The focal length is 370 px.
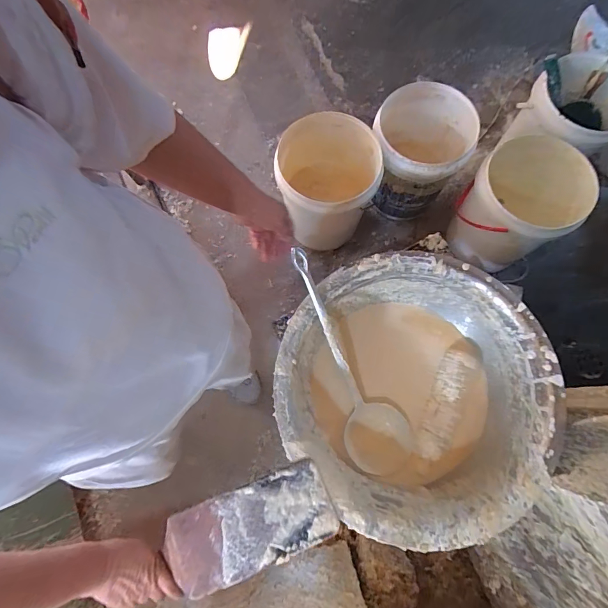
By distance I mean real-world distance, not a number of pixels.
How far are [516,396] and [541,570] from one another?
1.089ft

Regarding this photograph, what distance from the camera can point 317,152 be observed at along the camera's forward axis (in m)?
1.207

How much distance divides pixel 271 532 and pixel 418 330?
0.450 metres

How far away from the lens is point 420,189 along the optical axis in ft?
3.974

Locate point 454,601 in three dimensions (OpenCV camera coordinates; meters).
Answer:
(0.459, 0.910, 1.129)

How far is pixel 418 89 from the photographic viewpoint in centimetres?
118.4

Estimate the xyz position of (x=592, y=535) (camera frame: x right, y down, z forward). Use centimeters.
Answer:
(37.7, 30.2, 48.2)

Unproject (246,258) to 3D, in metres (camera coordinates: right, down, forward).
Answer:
(-0.218, -0.172, 1.393)

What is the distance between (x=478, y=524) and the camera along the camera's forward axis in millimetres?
526

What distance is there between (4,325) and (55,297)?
0.102ft

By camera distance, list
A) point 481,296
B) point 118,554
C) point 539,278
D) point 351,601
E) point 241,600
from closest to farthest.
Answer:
point 118,554, point 481,296, point 351,601, point 241,600, point 539,278

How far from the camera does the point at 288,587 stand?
946 mm

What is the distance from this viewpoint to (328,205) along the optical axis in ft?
3.421

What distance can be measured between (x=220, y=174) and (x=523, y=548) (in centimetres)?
88.0

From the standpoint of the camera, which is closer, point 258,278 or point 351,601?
point 351,601

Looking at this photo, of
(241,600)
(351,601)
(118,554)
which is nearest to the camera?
(118,554)

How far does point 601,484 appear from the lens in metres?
0.477

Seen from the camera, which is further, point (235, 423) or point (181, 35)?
point (181, 35)

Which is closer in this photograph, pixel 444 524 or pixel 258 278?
pixel 444 524

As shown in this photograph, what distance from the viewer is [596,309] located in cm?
137.6

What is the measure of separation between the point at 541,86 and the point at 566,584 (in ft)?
4.583

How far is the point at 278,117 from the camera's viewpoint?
58.64 inches

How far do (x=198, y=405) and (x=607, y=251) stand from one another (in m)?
1.678
